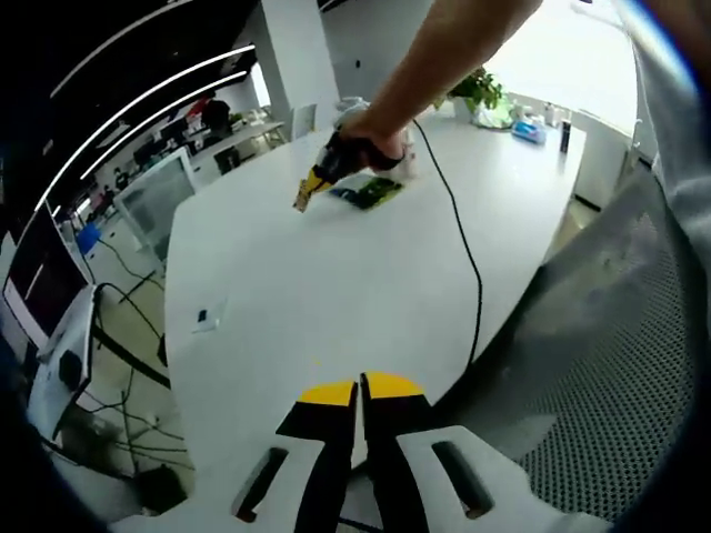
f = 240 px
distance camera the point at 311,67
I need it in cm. About 206.0 cm.
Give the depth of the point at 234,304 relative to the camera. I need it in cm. About 32.8 cm from the camera.
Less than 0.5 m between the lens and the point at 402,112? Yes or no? yes
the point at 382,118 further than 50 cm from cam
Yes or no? no
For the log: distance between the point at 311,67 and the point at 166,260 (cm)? Roughly 267.2 cm.
